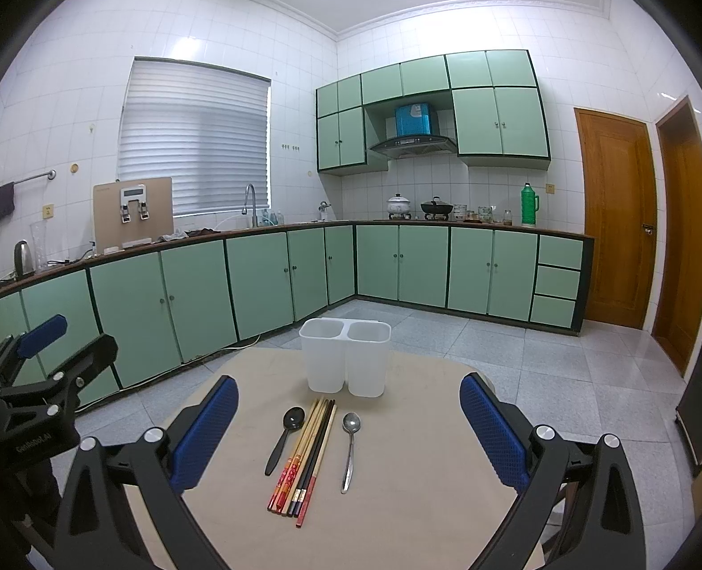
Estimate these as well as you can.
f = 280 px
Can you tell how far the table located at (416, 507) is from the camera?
approximately 233 millimeters
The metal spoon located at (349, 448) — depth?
approximately 341 millimeters
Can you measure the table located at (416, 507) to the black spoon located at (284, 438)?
approximately 218 millimeters
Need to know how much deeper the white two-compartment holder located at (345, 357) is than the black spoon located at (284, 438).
approximately 92 millimeters
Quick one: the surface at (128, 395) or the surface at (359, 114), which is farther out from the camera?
the surface at (359, 114)
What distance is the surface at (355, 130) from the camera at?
approximately 2494 millimeters
